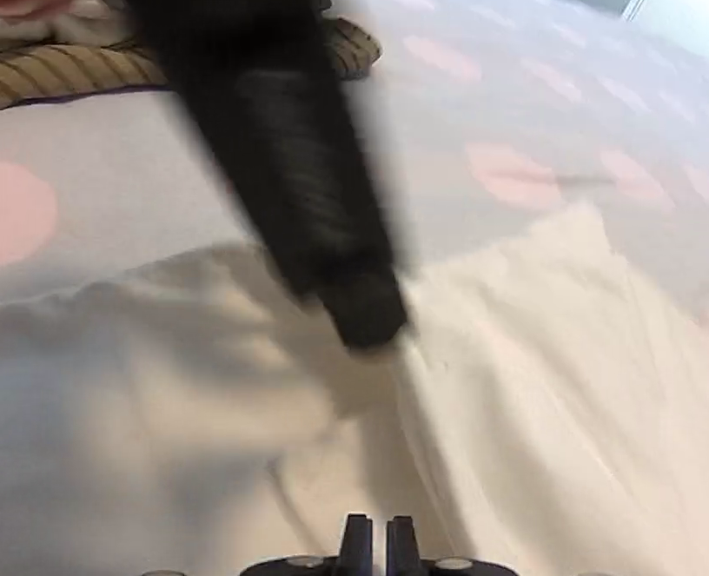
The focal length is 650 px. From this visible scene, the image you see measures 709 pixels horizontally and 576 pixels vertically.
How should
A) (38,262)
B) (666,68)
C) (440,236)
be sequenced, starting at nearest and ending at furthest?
(38,262)
(440,236)
(666,68)

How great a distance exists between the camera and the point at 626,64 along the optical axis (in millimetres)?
856

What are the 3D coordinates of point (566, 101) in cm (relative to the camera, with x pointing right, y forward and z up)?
(20.6, 60.3, 19.0)

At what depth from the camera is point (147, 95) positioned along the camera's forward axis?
1.148ft

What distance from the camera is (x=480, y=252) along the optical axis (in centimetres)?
33.5

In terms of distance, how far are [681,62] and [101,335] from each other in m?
1.23

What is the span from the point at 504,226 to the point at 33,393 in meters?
0.27

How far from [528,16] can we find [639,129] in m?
0.30

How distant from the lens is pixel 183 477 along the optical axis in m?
0.19

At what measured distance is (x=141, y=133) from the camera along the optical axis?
0.32m

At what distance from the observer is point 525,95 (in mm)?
566

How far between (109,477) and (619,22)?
4.296 feet

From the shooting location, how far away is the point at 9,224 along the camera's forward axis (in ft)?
0.82

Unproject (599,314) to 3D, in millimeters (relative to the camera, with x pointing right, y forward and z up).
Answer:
(131, 332, -12)

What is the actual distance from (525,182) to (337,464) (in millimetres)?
285

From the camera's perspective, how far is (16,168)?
277 mm

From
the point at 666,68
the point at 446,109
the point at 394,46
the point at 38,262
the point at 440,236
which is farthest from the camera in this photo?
the point at 666,68

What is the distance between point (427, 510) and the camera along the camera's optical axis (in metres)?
0.18

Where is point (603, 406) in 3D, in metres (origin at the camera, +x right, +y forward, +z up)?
(0.114, 0.279, -0.052)

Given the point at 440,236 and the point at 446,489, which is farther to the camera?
the point at 440,236

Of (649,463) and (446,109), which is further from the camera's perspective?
(446,109)

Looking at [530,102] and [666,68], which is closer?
[530,102]
